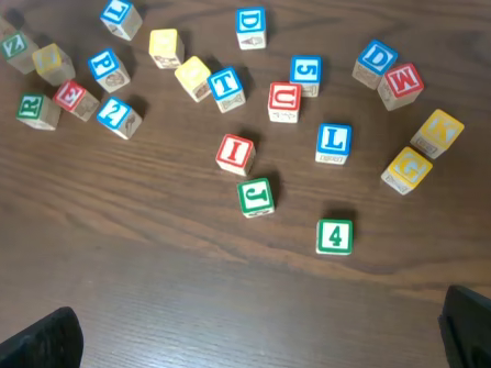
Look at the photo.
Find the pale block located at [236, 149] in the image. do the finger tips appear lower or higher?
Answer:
The finger tips are lower in the image.
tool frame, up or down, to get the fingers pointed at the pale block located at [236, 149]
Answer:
Move the gripper down.
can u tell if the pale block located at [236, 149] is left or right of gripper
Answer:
The pale block located at [236, 149]? left.
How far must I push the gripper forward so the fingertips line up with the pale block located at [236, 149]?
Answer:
The pale block located at [236, 149] is 26.6cm ahead.
